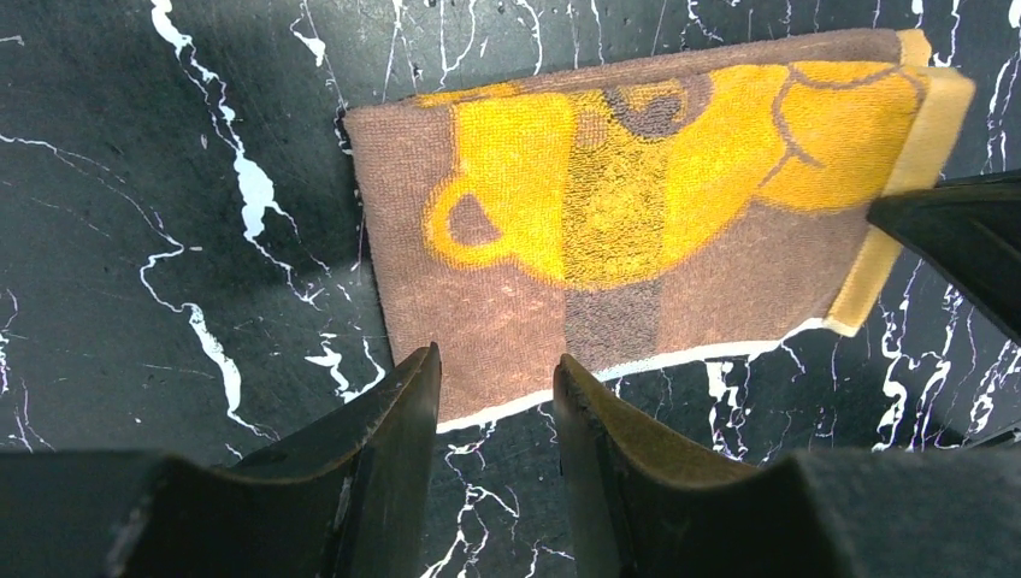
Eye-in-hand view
the towel overall length: 23.6 centimetres.
